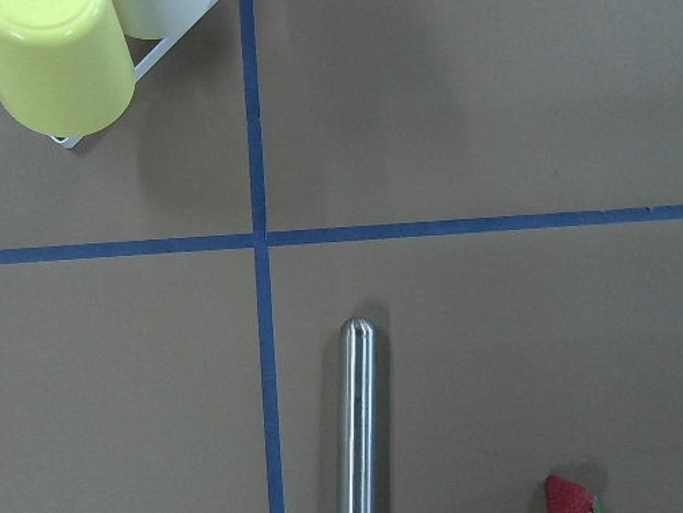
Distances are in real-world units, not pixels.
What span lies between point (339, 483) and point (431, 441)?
0.221ft

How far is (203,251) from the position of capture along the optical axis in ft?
1.403

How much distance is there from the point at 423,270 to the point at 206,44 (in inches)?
8.60

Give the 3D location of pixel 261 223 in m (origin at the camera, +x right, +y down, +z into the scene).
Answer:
(-0.055, -0.022, 0.431)

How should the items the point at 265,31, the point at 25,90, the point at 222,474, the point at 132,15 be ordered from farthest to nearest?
the point at 265,31, the point at 222,474, the point at 132,15, the point at 25,90

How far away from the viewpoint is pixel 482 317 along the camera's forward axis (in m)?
0.432

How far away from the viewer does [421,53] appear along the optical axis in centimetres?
44.7

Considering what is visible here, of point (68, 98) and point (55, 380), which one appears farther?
point (55, 380)

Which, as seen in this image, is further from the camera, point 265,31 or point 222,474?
point 265,31

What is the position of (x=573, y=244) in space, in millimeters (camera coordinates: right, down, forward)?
(157, -8, 439)

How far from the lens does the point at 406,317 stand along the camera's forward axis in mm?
429

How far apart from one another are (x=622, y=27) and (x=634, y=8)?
17mm

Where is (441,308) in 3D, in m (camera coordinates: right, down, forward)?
(0.067, 0.035, 0.431)

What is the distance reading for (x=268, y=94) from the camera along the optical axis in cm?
44.0

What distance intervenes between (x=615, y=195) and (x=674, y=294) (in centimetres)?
7.7

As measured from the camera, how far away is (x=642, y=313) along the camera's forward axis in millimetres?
437

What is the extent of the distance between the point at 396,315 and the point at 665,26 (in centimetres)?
27.8

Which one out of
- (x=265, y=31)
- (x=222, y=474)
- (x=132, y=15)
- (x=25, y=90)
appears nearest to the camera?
(x=25, y=90)

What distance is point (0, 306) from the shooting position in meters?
0.418

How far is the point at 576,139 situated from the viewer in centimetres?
44.6

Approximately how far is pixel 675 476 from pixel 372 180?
11.07 inches

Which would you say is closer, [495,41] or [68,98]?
[68,98]

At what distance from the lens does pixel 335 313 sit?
0.427 metres
